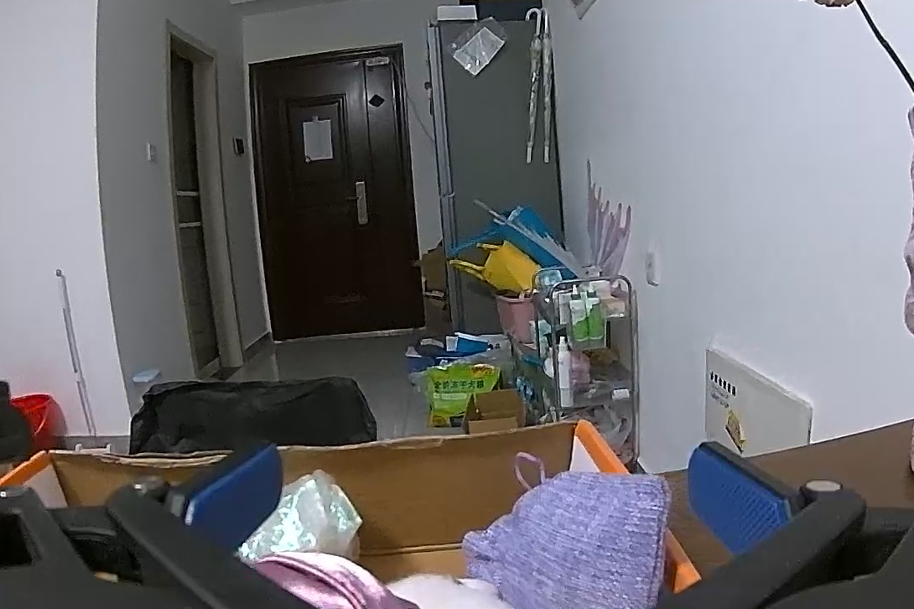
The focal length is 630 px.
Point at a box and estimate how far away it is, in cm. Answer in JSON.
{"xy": [496, 411], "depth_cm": 207.9}
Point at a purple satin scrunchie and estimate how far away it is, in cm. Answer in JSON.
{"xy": [334, 585], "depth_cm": 17.0}
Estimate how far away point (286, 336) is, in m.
4.654
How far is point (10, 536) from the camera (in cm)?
6.7
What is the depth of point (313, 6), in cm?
422.6
